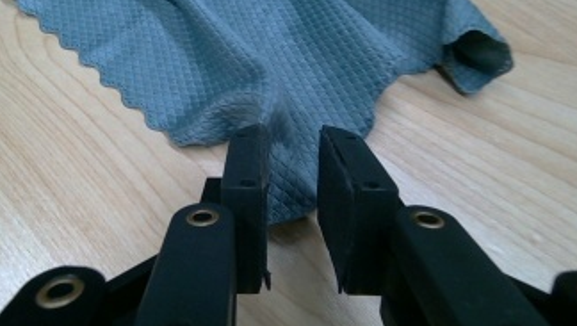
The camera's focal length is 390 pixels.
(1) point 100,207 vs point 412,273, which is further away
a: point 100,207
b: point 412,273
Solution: a
